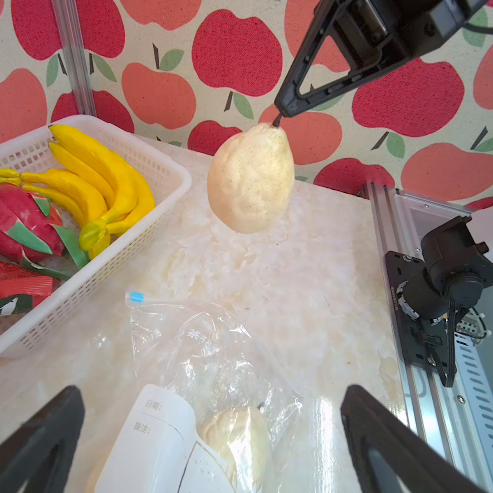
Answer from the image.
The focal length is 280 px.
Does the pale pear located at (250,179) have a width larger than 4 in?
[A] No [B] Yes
A

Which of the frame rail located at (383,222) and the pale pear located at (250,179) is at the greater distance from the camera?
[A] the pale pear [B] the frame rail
B

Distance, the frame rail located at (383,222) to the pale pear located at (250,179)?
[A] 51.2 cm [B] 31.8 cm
A

